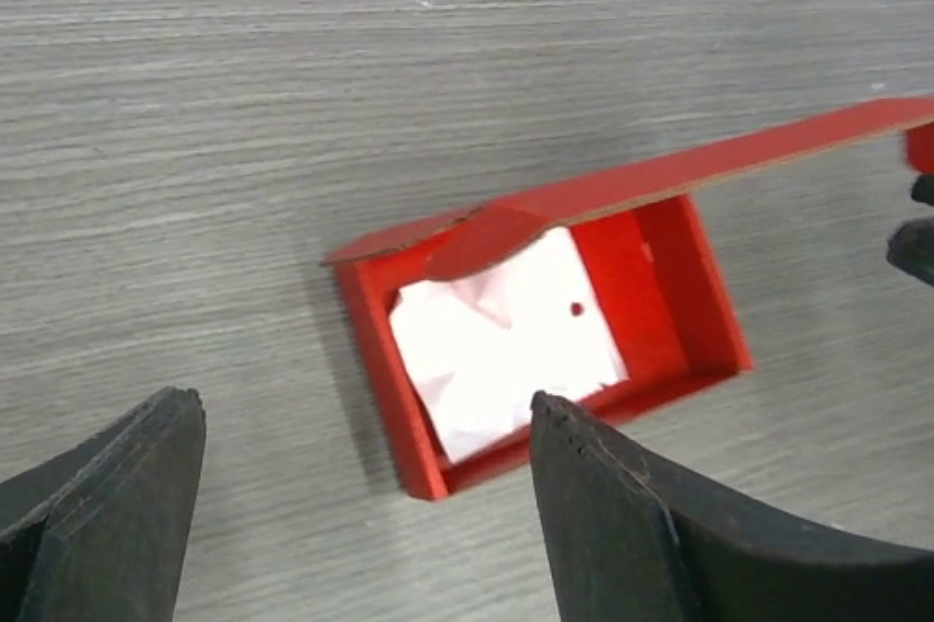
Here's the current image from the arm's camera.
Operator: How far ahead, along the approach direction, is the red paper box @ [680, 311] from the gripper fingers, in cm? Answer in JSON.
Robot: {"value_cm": 9.6}
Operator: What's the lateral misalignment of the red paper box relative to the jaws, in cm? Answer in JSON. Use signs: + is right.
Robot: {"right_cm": 11.6}
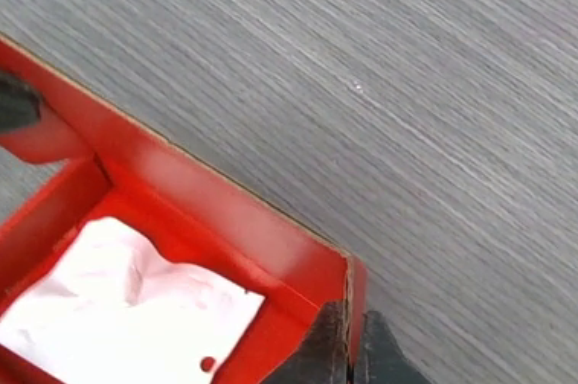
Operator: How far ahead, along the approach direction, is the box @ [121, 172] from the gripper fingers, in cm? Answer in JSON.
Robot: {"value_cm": 8.0}
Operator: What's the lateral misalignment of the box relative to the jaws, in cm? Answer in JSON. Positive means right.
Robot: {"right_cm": -8.6}
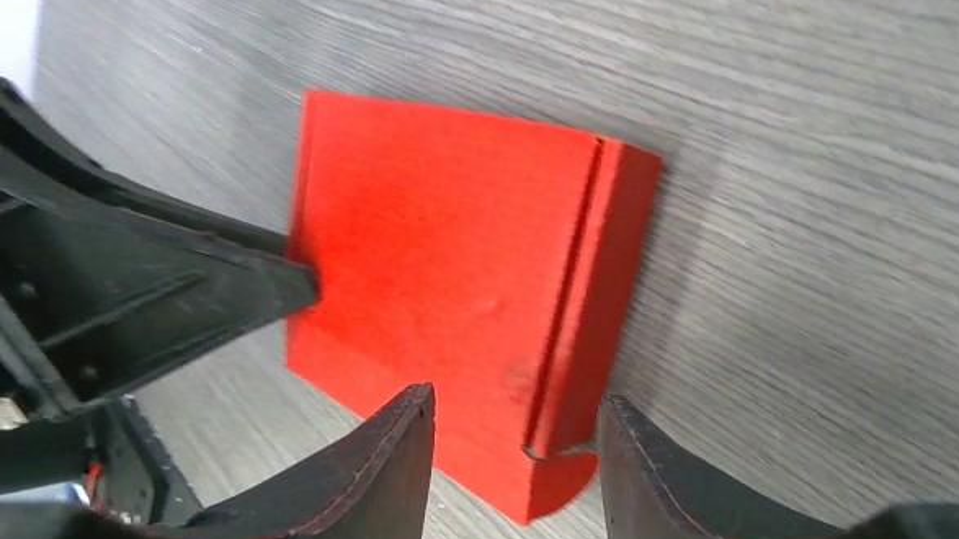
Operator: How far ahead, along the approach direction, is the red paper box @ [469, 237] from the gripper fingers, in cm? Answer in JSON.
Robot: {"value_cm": 4.8}
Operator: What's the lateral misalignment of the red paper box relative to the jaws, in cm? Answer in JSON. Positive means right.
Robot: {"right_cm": -1.3}
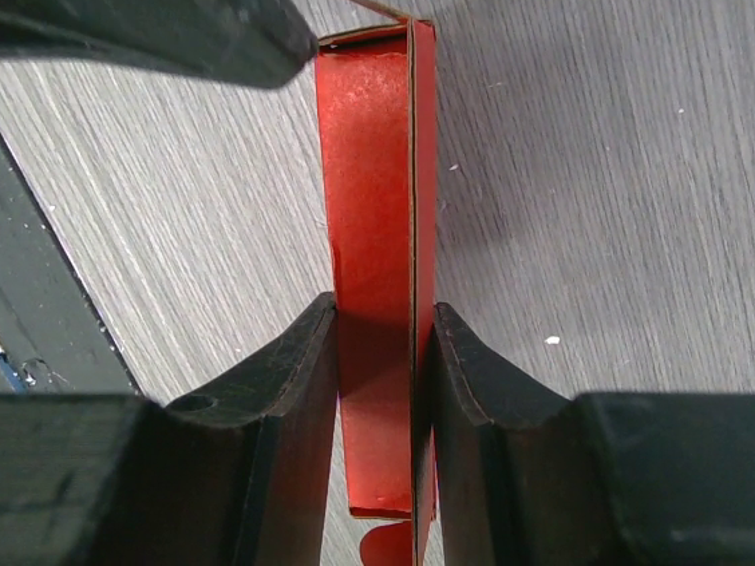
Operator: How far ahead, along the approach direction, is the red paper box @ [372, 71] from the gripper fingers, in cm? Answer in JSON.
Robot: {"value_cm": 1.0}
